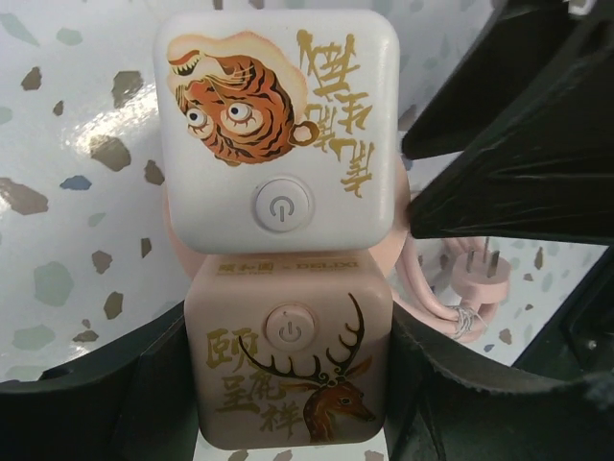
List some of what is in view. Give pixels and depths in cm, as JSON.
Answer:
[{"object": "white cube socket", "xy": [278, 125], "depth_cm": 8.3}, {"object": "pink cube socket", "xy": [288, 375], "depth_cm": 10.0}]

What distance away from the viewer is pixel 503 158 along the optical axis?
0.12 metres

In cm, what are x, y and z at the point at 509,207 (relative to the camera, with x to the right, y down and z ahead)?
(6.8, -0.9, 12.9)

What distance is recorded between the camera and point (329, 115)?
84 millimetres

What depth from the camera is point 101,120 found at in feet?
0.56

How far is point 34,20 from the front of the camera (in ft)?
0.51

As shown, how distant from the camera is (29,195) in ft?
0.53

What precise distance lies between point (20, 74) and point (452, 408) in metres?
0.20

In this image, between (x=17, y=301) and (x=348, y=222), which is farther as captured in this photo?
(x=17, y=301)

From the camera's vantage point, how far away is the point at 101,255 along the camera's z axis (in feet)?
0.58

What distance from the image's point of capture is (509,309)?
12.59 inches

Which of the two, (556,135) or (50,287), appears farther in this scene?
(50,287)

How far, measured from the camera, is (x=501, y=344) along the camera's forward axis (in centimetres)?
32.1

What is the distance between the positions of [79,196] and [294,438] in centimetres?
14.2

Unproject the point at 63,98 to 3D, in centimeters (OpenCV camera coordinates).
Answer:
(-10.9, -5.9, 16.2)

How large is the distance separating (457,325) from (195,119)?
0.593ft

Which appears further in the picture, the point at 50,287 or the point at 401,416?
the point at 50,287

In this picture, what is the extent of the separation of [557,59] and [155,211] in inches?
6.79
